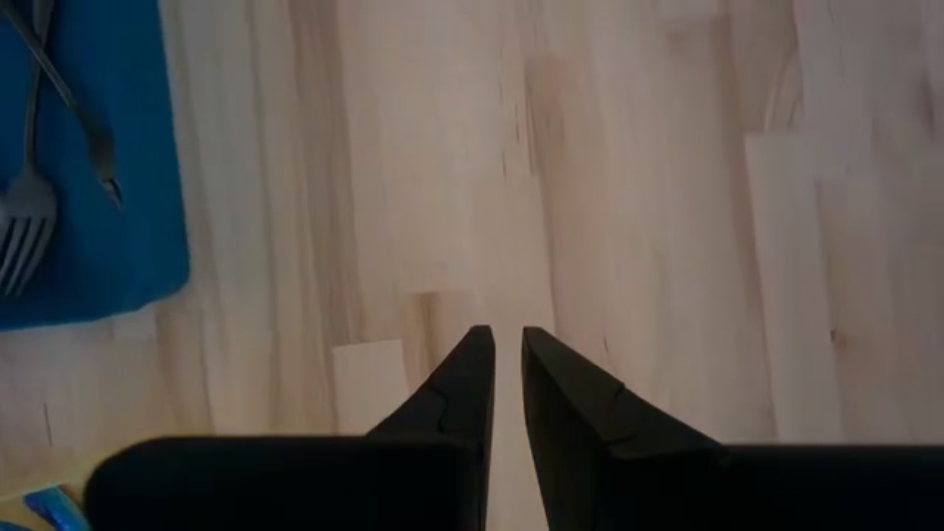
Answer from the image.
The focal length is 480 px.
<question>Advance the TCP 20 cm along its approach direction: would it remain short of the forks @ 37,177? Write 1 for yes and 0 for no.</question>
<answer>0</answer>
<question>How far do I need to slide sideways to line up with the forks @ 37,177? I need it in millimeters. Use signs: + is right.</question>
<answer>-253</answer>
